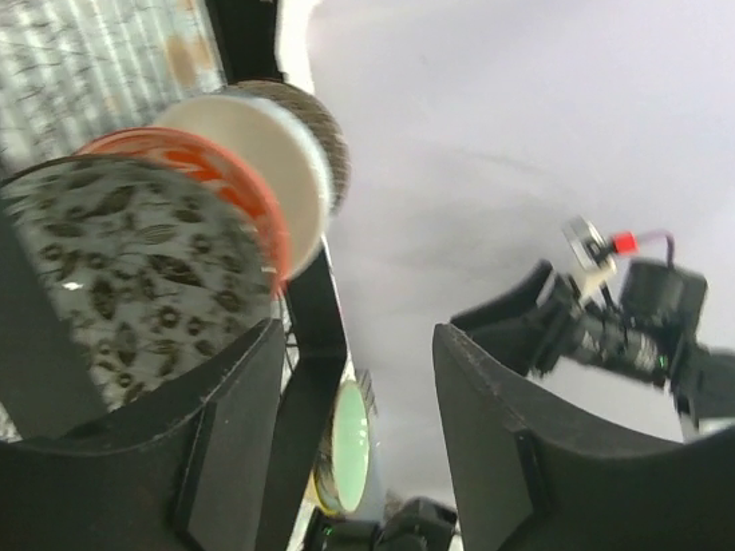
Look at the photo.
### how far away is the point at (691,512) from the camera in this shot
about 3.9 cm

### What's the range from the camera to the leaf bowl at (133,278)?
about 24.1 cm

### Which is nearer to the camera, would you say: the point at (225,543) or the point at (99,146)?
the point at (225,543)

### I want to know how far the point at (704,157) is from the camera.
about 60.5 cm

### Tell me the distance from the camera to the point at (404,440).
about 88.4 cm

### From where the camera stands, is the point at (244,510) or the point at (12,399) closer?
the point at (244,510)

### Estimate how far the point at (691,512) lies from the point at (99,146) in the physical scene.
about 24.9 cm

